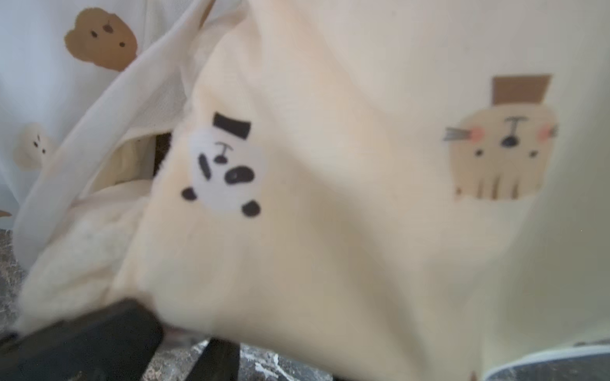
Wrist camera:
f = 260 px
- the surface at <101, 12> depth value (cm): 14.6
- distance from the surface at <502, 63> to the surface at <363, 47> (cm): 3.7
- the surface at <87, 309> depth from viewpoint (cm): 6.2
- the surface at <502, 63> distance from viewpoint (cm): 7.3
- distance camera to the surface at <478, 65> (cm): 7.3
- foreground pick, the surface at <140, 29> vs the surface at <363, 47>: surface at <363, 47>
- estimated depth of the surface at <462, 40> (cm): 7.1
